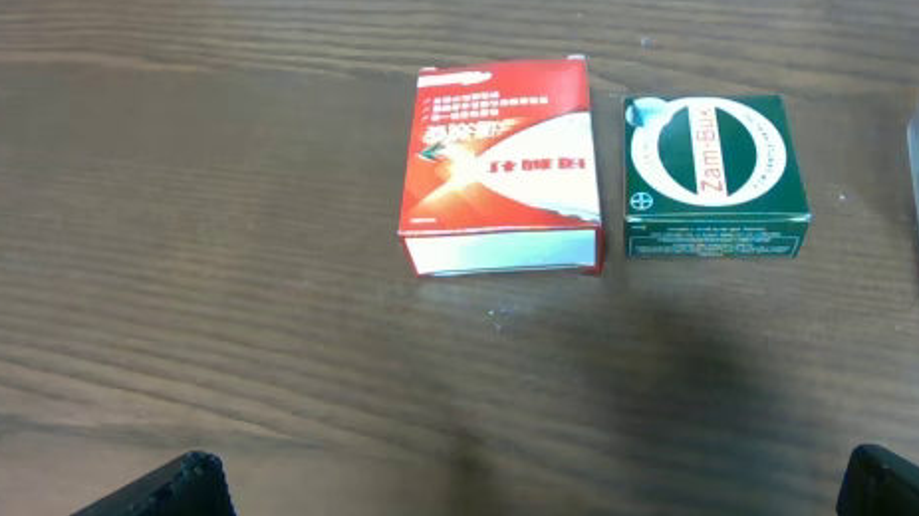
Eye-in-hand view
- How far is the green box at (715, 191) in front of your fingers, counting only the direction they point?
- Estimated 14.3 cm.
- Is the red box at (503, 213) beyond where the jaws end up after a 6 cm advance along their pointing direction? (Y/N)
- Y
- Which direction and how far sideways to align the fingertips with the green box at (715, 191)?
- 7.0 cm to the right, more or less.
